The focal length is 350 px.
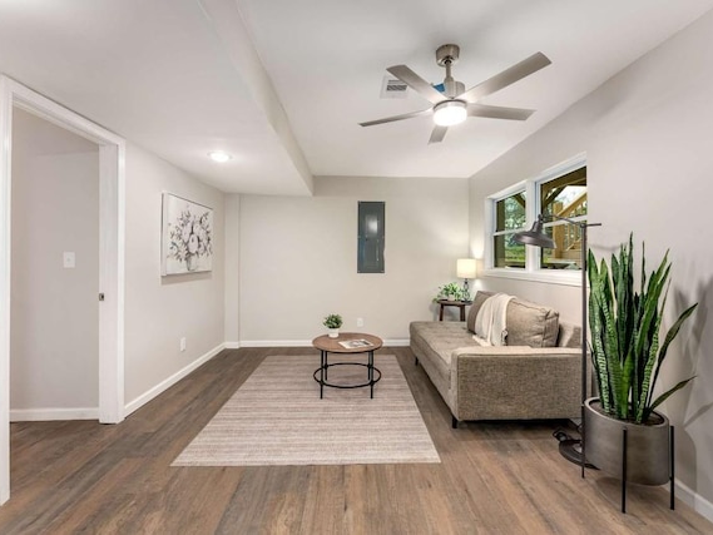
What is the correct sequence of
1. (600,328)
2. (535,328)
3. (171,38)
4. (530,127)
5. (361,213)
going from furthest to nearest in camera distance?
(361,213), (530,127), (535,328), (600,328), (171,38)

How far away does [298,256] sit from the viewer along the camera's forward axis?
486cm

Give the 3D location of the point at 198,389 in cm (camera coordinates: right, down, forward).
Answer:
(-144, 112, 326)

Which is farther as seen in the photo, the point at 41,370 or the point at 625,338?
the point at 41,370

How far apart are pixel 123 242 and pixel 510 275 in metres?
3.54

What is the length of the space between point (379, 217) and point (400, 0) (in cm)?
334

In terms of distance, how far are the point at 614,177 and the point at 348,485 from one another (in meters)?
2.44

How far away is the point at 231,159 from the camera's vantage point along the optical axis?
3167 mm

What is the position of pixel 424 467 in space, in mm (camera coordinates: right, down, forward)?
(390, 1147, 1986)

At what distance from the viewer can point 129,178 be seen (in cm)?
273

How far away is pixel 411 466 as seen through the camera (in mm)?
1998

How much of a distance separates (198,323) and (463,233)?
141 inches

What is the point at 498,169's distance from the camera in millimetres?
3919

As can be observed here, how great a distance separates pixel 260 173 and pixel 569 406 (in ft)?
11.0

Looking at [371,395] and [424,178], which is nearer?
[371,395]

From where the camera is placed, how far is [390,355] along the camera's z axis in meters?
4.34

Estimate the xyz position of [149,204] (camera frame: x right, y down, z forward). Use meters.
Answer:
(-1.74, -0.53, 3.01)

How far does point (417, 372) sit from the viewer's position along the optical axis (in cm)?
369

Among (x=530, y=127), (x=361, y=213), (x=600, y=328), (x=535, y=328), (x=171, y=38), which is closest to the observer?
(x=171, y=38)

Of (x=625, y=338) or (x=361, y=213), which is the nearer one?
(x=625, y=338)

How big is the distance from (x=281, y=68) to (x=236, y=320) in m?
3.49

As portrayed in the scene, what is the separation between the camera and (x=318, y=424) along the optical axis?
2.52 m

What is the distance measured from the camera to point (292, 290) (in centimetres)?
486
